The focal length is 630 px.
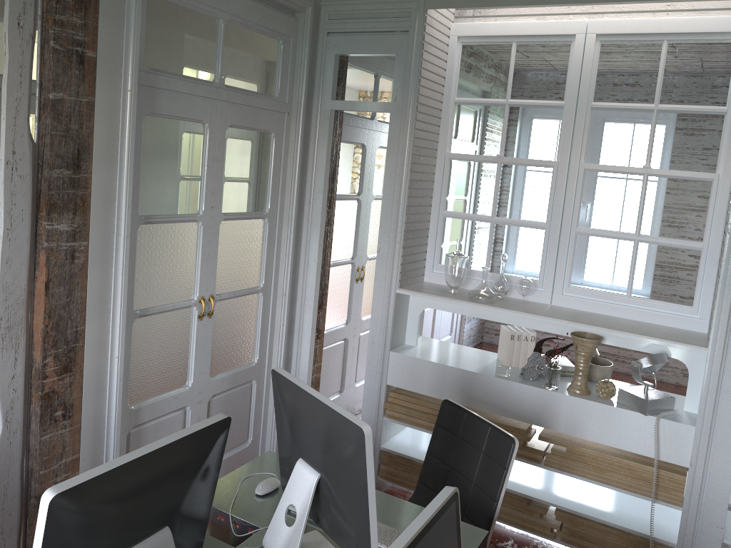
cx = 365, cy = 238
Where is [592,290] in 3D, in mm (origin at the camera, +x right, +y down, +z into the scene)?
(1161, 266, 3228)

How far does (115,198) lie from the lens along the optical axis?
2489 mm

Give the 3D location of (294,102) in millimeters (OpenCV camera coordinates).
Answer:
(-389, -747, 3463)

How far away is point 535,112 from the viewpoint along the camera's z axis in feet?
11.0

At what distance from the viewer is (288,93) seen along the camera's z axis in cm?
343

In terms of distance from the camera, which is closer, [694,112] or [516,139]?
[694,112]

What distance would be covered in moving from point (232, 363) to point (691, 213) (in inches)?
95.3

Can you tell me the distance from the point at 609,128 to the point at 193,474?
260 cm

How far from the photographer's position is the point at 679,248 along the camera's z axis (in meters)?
3.04

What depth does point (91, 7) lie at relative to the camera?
2283 millimetres

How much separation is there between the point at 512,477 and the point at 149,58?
105 inches

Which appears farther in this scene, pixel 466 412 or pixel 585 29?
pixel 585 29

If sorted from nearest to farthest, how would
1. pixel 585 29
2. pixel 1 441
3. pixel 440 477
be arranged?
pixel 1 441 < pixel 440 477 < pixel 585 29

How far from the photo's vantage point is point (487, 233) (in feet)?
11.5

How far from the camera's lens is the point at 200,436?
4.73 ft

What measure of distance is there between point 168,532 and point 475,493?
52.1 inches

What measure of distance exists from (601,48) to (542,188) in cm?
75

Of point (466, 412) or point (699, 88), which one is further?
point (699, 88)

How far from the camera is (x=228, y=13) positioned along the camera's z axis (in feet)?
9.71

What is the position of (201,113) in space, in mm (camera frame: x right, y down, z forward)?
(-751, -573, 2897)

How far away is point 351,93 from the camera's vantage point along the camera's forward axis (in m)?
3.51

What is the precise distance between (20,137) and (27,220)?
291 mm

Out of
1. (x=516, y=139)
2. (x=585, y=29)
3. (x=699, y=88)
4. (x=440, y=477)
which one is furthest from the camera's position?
(x=516, y=139)
